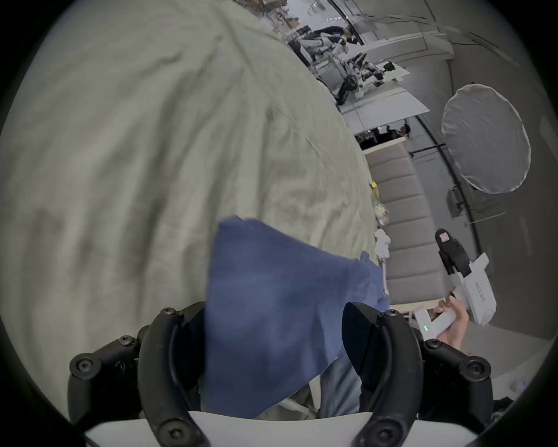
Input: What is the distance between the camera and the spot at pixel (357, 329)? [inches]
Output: 3.3 in
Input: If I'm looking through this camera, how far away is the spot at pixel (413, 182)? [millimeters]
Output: 881 mm
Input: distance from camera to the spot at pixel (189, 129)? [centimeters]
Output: 10.2 cm
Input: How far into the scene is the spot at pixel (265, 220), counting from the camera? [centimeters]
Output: 15.0 cm
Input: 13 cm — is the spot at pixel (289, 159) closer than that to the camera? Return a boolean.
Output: false
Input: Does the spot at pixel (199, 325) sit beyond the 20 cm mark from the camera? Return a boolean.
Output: false
